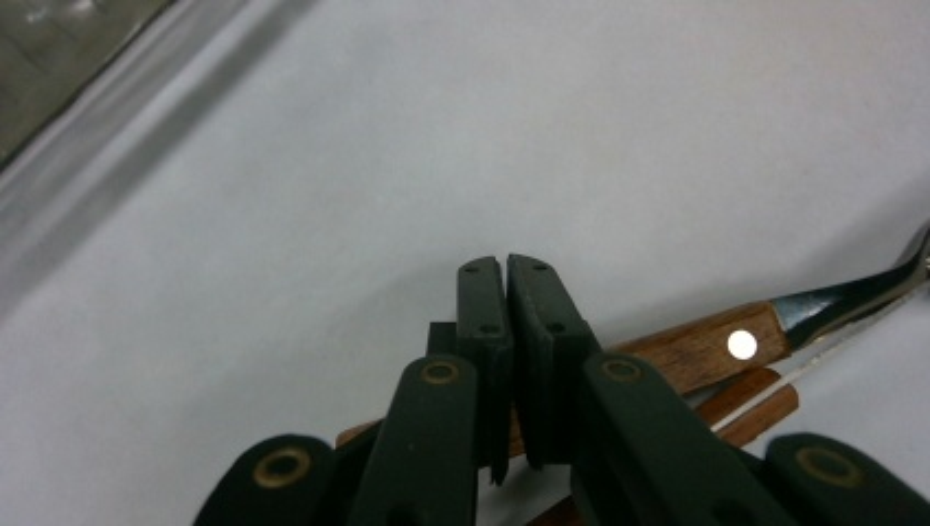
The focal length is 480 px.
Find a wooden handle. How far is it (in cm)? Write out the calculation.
Pixel: (685, 349)
Edge pixels: (690, 322), (710, 384)
Span in pixels = sqrt((710 - 690)**2 + (384 - 322)**2) = 65 px
Real span ~ 1.3 cm
Depth = focal length * real span / span in pixels = 480 * 1.3 / 65 = 9.6 cm
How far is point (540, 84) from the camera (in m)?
0.119
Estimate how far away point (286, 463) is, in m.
0.055
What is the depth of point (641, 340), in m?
0.095
